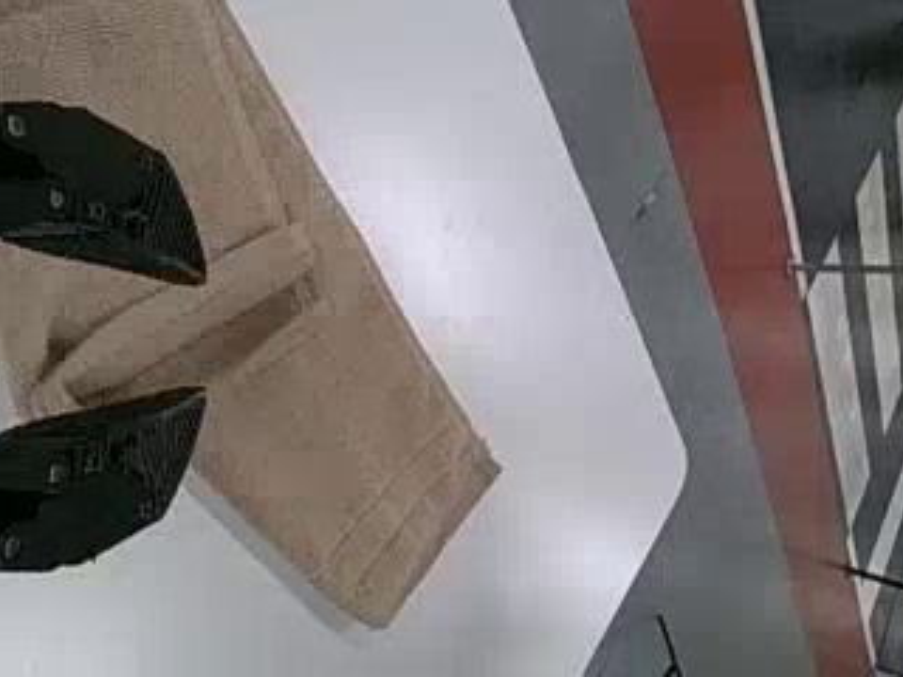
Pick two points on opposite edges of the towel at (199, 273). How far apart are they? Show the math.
Physical span ≈ 19.5 cm
Edge pixels: (11, 385), (334, 194)
Apparent span = √((334 − 11)² + (385 − 194)²) = 375 px
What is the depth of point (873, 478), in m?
4.371
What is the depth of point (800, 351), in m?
3.216
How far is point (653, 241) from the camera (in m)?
2.178
